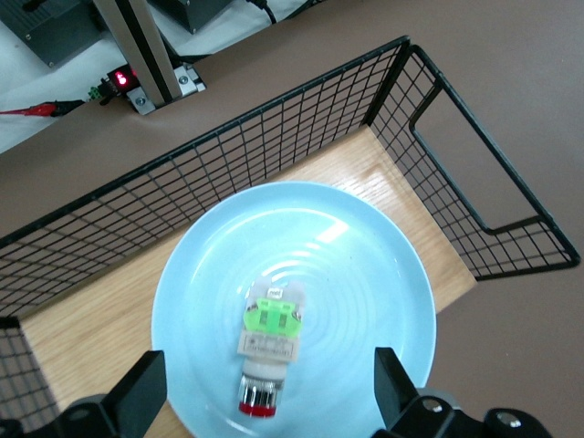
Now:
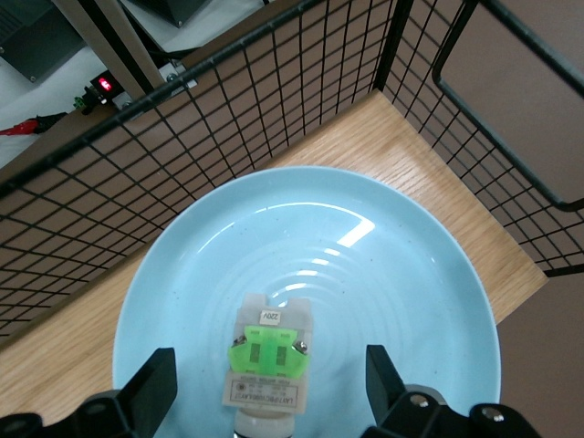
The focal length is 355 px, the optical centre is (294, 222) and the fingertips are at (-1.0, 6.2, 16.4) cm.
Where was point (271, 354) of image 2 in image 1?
[275, 319]
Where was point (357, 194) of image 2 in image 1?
[344, 207]
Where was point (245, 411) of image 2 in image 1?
[252, 359]
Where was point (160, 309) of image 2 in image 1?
[186, 282]
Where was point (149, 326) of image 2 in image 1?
[177, 296]
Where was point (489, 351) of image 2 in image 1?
[429, 332]
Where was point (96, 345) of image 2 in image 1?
[131, 306]
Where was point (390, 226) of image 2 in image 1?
[366, 233]
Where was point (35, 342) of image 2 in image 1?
[81, 300]
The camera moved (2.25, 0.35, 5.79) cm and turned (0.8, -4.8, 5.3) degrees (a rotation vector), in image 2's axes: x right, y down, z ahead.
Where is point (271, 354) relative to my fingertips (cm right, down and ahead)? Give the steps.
Match in image 1: (275, 319)
Lens distortion: small
Without the rotation = (275, 319) rotated by (-0.8, 4.8, -5.3) degrees = (314, 324)
Shift in x = 314 - 271 = 43 px
Pixels from centre = 314 - 294 = 20 px
Depth = (focal length * move right - pixels from centre * move ahead) / shift = (355 * 2.25 - 20 * 5.79) / 43 = (798.75 - 115.8) / 43 = 682.95 / 43 = 15.9 cm
Right of the camera = (x - centre x) * depth / focal length = (271 - 294) * 15.9 / 355 = -1.0 cm
Down from the camera = (y - centre y) * depth / focal length = (354 - 222) * 15.9 / 355 = 5.9 cm
From the fingertips = (right, down, depth) - fingertips = (-1.0, 5.9, 15.9) - (-1.0, 6.2, 16.4) = (0.0, -0.3, -0.5) cm
Would closing now pinch that exact spot? yes
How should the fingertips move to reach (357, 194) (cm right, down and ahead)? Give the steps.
Match in image 1: (344, 207)
Lens distortion: small, but there's too little parallax to triangulate reliably
Estimated depth: about 19.8 cm
Right of the camera = (x - centre x) * depth / focal length = (357 - 294) * 19.8 / 355 = 3.5 cm
Down from the camera = (y - centre y) * depth / focal length = (194 - 222) * 19.8 / 355 = -1.6 cm
From the fingertips = (right, down, depth) - fingertips = (3.5, -1.6, 19.8) - (-1.0, 6.2, 16.4) = (4.5, -7.8, 3.4) cm
Would closing now pinch that exact spot? no
